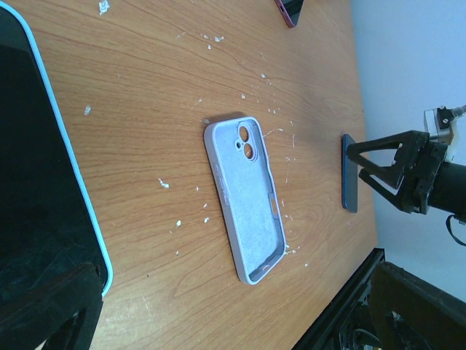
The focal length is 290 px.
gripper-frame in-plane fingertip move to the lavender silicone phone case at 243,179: Right 0.9 centimetres, down 4.7 centimetres.
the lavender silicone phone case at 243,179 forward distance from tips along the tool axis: 17.8 centimetres.
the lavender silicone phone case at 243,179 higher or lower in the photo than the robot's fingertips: Higher.
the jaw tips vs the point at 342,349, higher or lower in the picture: Higher.
